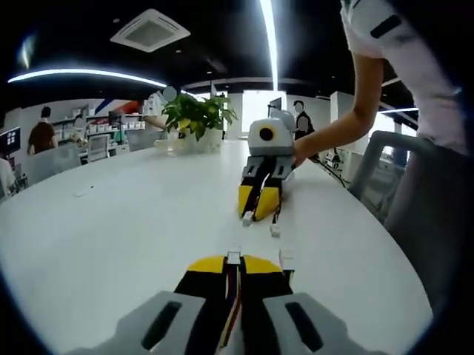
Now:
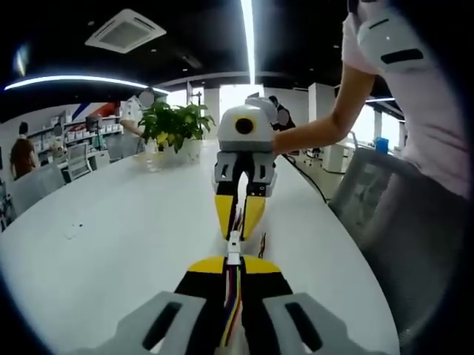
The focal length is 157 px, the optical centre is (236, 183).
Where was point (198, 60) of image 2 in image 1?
[222, 63]
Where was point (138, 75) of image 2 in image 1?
[162, 75]
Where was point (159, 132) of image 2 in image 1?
[182, 119]
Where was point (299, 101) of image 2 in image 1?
[321, 109]
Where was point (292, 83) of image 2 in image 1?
[315, 92]
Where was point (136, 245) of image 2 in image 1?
[142, 203]
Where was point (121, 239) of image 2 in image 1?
[128, 198]
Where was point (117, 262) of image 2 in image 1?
[117, 215]
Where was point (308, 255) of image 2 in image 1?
[329, 223]
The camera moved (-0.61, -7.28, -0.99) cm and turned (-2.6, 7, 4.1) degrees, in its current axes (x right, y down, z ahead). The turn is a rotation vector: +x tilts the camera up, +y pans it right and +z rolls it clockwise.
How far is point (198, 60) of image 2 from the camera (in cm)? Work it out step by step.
Same point in image 1: (222, 63)
Lens distortion: too large to triangulate
Estimated depth ≈ 323.1 cm
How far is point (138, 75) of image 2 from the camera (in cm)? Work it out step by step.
Same point in image 1: (162, 75)
Lens distortion: too large to triangulate
Estimated depth ≈ 323.4 cm
